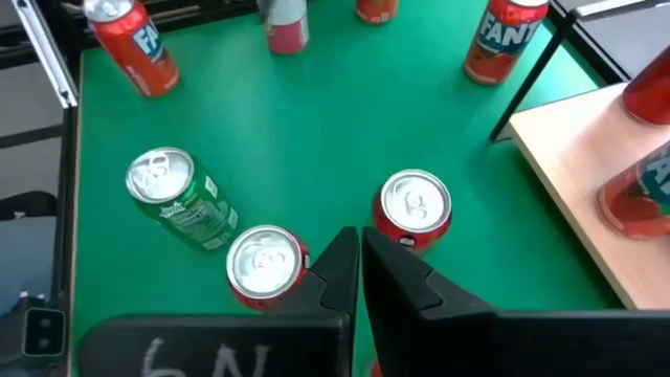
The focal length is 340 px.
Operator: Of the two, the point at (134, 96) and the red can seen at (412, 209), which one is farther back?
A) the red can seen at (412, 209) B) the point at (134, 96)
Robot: B
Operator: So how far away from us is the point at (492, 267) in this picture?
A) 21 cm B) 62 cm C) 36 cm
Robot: C
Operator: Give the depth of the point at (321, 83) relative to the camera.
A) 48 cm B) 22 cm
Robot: A
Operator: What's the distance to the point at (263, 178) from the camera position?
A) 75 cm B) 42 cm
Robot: B
